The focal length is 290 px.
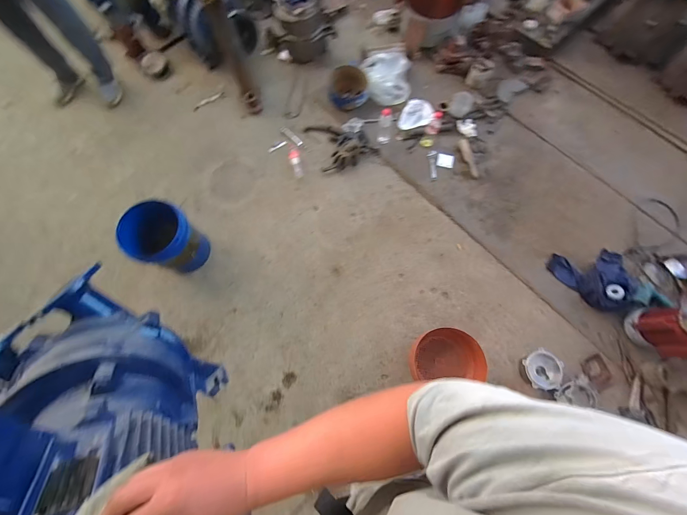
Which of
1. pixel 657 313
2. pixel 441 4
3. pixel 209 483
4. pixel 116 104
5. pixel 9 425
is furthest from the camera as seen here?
pixel 116 104

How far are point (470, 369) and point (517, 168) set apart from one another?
1.167 metres

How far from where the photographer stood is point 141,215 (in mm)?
1391

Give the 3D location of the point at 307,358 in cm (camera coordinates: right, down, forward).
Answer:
(-17.9, 49.5, 142.7)

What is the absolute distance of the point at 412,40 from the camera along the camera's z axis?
183.1 centimetres

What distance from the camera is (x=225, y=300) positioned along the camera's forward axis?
1520 millimetres

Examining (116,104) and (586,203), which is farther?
(116,104)

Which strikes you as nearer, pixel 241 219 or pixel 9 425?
pixel 9 425

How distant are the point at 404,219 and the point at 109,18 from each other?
2340mm

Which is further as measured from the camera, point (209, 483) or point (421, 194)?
point (421, 194)

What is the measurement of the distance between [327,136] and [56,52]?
1669mm

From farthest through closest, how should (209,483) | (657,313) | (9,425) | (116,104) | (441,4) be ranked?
(116,104), (441,4), (657,313), (9,425), (209,483)

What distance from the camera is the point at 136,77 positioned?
1.922 meters

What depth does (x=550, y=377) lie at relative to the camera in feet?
4.278

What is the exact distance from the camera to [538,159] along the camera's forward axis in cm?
164.4

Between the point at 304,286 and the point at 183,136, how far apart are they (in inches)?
48.42

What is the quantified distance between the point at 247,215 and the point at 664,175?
7.424 feet

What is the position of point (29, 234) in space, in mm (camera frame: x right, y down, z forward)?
(-1852, -134, 1719)

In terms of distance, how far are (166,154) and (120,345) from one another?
1.541 metres

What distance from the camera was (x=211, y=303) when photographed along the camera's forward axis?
1513 millimetres

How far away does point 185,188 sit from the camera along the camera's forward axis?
1.679 metres

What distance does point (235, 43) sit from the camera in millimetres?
1565

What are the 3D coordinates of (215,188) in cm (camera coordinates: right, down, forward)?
(-74.3, -40.0, 168.3)
